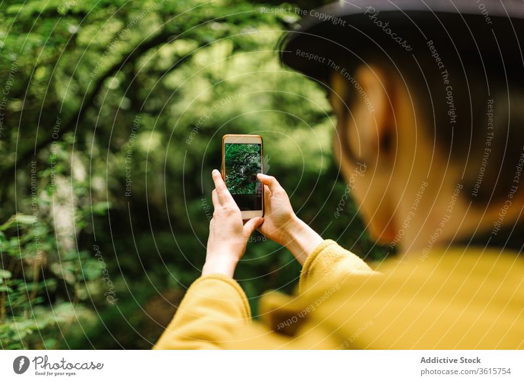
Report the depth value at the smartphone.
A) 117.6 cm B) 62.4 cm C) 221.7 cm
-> A)
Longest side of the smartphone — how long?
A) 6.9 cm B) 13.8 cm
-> B)
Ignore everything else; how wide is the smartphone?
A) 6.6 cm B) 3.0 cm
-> A)
